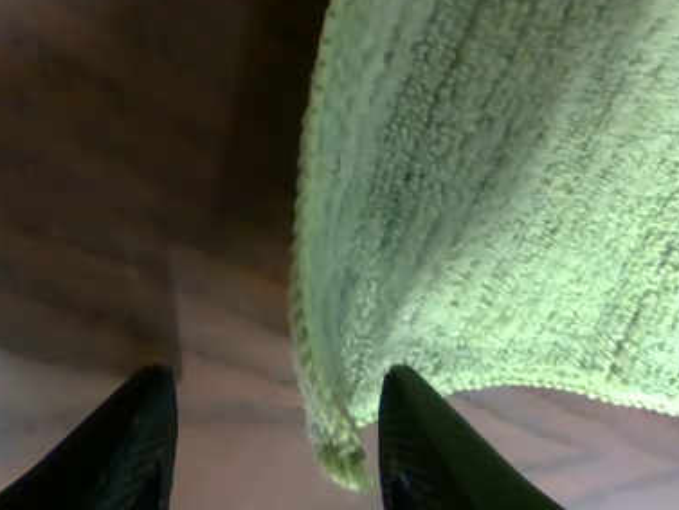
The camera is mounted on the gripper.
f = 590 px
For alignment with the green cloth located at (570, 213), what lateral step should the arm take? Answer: 57 mm to the right
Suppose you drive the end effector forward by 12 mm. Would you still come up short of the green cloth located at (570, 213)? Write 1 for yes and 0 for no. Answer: 1
